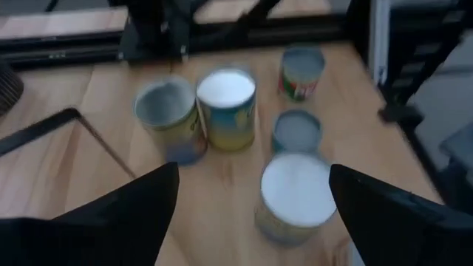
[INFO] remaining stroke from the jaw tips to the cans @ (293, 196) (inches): 2.8
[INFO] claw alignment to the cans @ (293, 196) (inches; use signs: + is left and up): (-1.4, -2.3)
